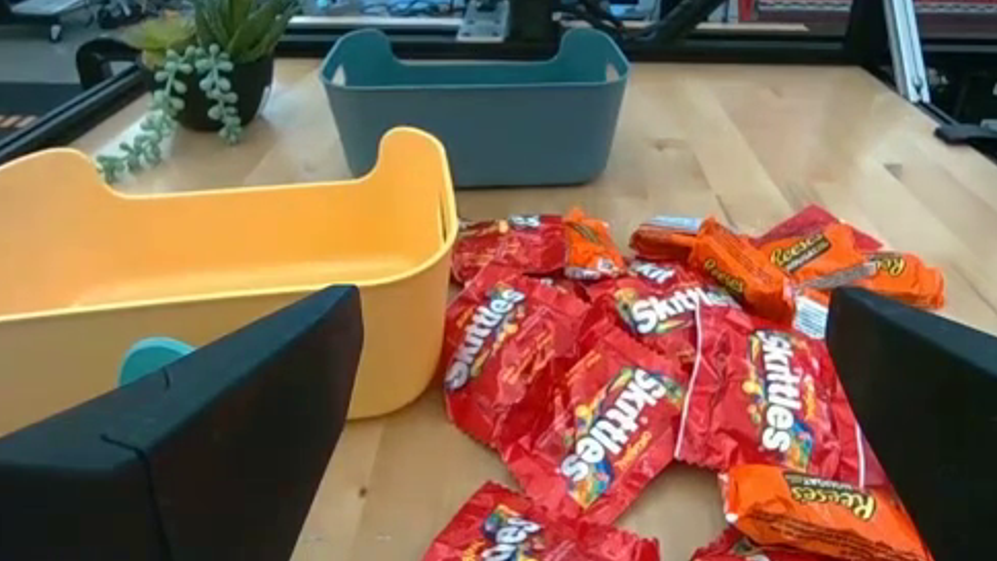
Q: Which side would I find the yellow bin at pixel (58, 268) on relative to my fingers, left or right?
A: left
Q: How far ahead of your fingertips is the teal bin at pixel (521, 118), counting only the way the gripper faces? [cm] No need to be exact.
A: 32
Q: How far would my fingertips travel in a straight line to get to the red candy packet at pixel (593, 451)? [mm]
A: 163
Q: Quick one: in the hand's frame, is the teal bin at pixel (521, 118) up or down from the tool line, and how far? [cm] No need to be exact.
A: down: 4
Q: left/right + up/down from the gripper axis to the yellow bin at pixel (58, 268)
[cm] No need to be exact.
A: left: 25 / down: 9
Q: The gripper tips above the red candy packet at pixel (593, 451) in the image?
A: Yep
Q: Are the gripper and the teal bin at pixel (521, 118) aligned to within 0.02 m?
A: Nope
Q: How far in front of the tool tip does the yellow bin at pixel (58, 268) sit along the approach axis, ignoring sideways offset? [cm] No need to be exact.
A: 19
